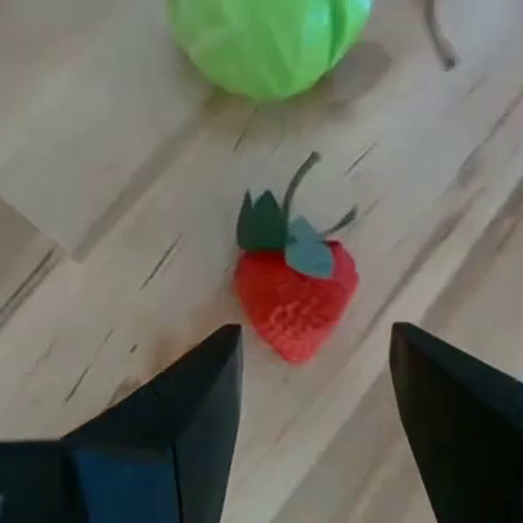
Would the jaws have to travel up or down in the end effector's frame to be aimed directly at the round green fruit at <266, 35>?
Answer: In the gripper frame, pointing straight at the round green fruit at <266, 35> requires the gripper to move up.
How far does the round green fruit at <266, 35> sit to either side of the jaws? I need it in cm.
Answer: Best guess: 1.2 centimetres left.
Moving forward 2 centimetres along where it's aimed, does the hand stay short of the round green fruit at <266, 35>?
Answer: Yes.
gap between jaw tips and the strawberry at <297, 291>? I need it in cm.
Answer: The fingertips are 1.9 centimetres from the strawberry at <297, 291>.
